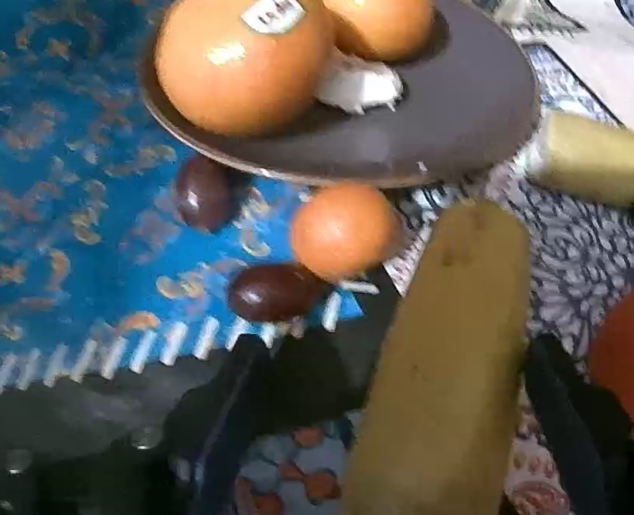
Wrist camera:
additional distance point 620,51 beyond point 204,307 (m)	0.124
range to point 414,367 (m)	0.103
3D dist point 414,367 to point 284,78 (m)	0.100
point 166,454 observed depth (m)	0.074
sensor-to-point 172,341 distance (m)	0.139
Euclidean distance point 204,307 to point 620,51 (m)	0.327
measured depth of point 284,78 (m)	0.148
